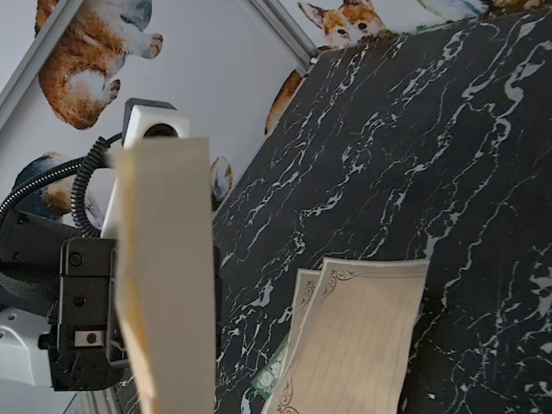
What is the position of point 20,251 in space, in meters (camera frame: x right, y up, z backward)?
(-0.177, -0.029, -0.237)

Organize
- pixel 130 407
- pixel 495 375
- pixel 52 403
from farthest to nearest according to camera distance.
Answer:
pixel 52 403 > pixel 130 407 > pixel 495 375

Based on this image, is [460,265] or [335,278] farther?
[335,278]

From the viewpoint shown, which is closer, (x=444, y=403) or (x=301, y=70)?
(x=444, y=403)

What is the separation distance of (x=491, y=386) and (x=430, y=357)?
0.048m

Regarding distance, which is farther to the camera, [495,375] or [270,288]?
[270,288]

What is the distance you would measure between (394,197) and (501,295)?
0.159 metres

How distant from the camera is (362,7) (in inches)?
27.37

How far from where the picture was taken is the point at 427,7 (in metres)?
0.637

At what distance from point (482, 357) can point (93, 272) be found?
31.4 cm

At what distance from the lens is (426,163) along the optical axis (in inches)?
20.18

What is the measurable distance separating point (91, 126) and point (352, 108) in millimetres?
440

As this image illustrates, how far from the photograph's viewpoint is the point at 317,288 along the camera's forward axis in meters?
0.490

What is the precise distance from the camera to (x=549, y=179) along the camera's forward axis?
41.8cm

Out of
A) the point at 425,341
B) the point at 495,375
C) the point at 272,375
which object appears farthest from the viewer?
the point at 272,375

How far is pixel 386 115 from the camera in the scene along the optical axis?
605mm

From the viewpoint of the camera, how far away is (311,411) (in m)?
0.412

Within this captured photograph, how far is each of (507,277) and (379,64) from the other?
390 millimetres

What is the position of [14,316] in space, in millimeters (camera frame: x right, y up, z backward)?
(-212, -84, -276)

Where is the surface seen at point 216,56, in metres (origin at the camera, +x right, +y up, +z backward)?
(-0.119, 0.266, -0.760)

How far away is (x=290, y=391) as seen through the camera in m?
0.436

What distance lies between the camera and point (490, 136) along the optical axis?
48.0 cm

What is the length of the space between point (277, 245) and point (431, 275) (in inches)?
8.77
